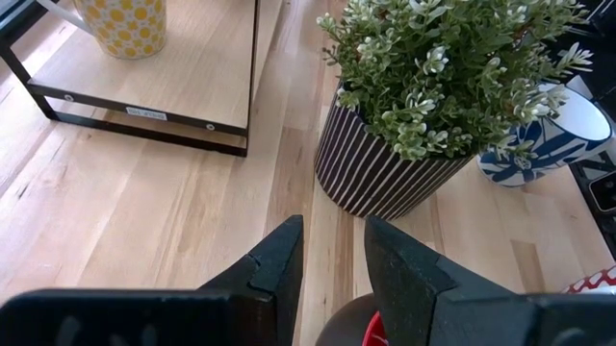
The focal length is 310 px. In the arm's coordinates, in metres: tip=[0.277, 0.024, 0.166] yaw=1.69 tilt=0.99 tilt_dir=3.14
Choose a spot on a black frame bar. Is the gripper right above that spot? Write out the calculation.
Black frame bar: at (39, 91)
Spot straight below the gripper: (284, 326)
Error right in the picture ≈ -0.238 m
Error up in the picture ≈ 0.180 m
Picture right, in the arm's axes = (cos(yaw), sin(yaw)) = (cos(1.69), sin(1.69)) = (-0.119, 0.993)
Picture up, in the arm's axes = (-sin(yaw), cos(yaw)) = (-0.993, -0.119)
Move = error right × picture right + error up × picture up = -0.238 × (-0.119, 0.993) + 0.180 × (-0.993, -0.119) = (-0.150, -0.258) m
New position = tip + move = (0.277, 0.024) + (-0.150, -0.258) = (0.127, -0.234) m
Length of the move = √((-0.150)² + (-0.258)²) = 0.298 m
Lined up (within 0.02 m)? 0.298 ≥ 0.02, so no
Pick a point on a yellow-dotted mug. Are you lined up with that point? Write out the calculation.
Yellow-dotted mug: at (125, 23)
Spot straight below the gripper: (284, 326)
Error right in the picture ≈ -0.169 m
Error up in the picture ≈ 0.234 m
Picture right, in the arm's axes = (cos(yaw), sin(yaw)) = (cos(1.69), sin(1.69)) = (-0.119, 0.993)
Picture up, in the arm's axes = (-sin(yaw), cos(yaw)) = (-0.993, -0.119)
Move = error right × picture right + error up × picture up = -0.169 × (-0.119, 0.993) + 0.234 × (-0.993, -0.119) = (-0.212, -0.196) m
New position = tip + move = (0.277, 0.024) + (-0.212, -0.196) = (0.065, -0.172) m
Length of the move = √((-0.212)² + (-0.196)²) = 0.289 m
Lined up (within 0.02 m)? 0.289 ≥ 0.02, so no
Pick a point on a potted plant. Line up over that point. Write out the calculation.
Potted plant: at (444, 61)
Spot straight below the gripper: (284, 326)
Error right in the picture ≈ 0.065 m
Error up in the picture ≈ 0.106 m
Picture right, in the arm's axes = (cos(yaw), sin(yaw)) = (cos(1.69), sin(1.69)) = (-0.119, 0.993)
Picture up, in the arm's axes = (-sin(yaw), cos(yaw)) = (-0.993, -0.119)
Move = error right × picture right + error up × picture up = 0.065 × (-0.119, 0.993) + 0.106 × (-0.993, -0.119) = (-0.113, 0.052) m
New position = tip + move = (0.277, 0.024) + (-0.113, 0.052) = (0.164, 0.076) m
Length of the move = √((-0.113)² + 0.052²) = 0.124 m
Lined up before the move (within 0.02 m)? 0.124 ≥ 0.02, so no
